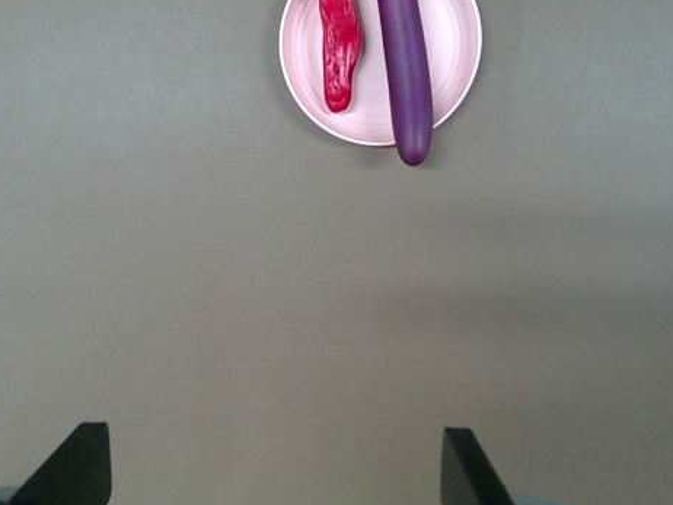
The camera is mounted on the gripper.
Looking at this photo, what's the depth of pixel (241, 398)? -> It's roughly 0.653 meters from the lens.
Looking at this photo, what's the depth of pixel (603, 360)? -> It's roughly 0.647 meters from the lens.
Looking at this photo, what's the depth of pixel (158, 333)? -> It's roughly 0.637 meters from the lens.
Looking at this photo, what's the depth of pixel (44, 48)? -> It's roughly 0.574 meters from the lens.
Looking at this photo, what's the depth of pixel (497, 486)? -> It's roughly 0.121 meters from the lens.
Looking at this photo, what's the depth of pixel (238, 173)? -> It's roughly 0.602 meters from the lens.
